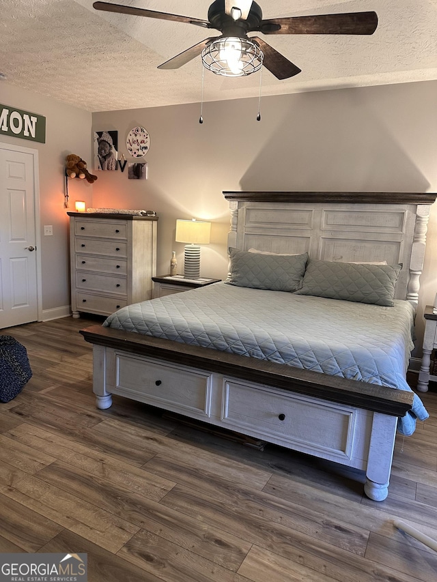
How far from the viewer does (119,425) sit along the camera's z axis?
2.43m

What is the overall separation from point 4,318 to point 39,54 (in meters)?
2.63

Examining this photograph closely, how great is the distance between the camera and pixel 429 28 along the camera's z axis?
248 centimetres

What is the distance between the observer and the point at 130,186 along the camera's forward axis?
4.90m

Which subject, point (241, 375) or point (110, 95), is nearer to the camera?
point (241, 375)

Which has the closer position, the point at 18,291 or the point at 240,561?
the point at 240,561

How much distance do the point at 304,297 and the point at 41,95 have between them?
3625mm

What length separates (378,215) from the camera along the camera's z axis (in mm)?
3430

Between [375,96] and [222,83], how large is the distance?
1414 millimetres

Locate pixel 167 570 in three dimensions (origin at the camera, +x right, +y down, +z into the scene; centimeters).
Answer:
(-19, 102, 143)

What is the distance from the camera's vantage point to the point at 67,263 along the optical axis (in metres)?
4.95

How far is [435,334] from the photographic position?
10.0ft

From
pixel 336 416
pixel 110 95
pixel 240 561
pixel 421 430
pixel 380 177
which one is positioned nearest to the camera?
pixel 240 561

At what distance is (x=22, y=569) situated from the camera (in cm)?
140

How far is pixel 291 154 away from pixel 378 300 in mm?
1756

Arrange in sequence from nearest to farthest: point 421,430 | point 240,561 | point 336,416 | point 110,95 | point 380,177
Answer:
1. point 240,561
2. point 336,416
3. point 421,430
4. point 380,177
5. point 110,95

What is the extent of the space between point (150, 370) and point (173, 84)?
282cm

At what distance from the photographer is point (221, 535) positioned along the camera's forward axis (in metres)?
1.60

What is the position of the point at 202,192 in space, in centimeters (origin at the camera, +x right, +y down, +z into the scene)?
(-18, -112, 445)

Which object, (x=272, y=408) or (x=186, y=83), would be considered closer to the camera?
(x=272, y=408)

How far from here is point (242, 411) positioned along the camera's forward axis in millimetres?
2166

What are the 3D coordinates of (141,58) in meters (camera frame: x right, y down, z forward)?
(-0.62, -1.87, 3.14)

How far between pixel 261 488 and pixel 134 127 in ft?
14.0
